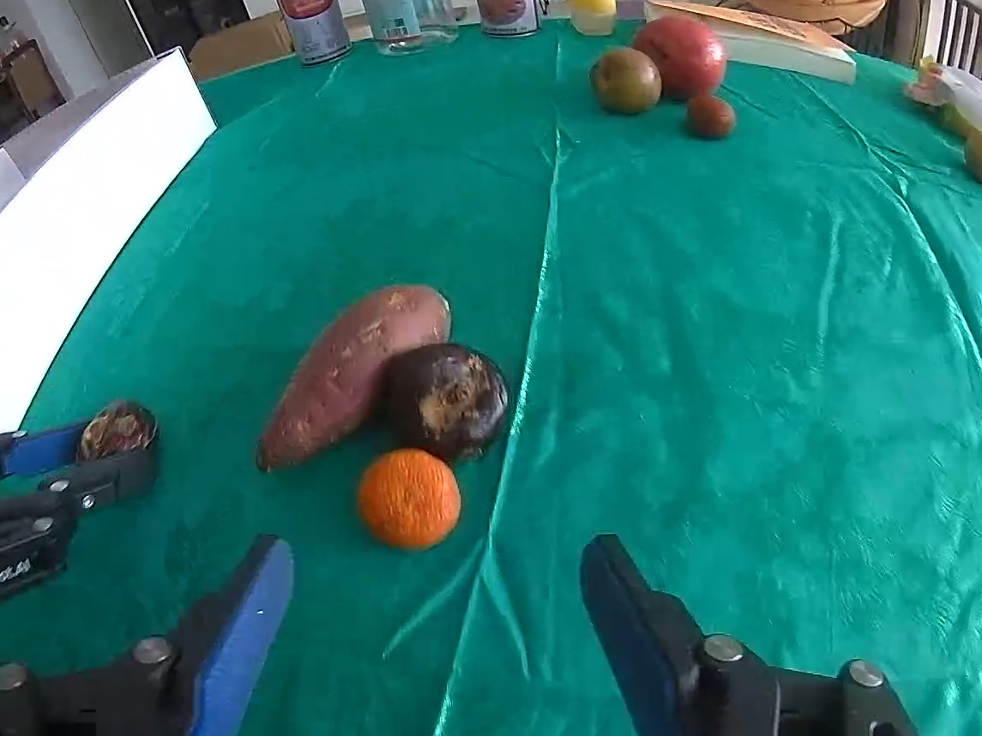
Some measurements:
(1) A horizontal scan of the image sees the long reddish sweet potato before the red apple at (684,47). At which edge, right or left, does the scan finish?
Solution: right
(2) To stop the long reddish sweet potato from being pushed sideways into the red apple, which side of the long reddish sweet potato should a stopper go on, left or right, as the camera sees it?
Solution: right
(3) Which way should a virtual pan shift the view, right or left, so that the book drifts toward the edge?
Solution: left
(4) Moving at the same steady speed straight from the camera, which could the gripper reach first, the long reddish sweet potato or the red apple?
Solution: the long reddish sweet potato
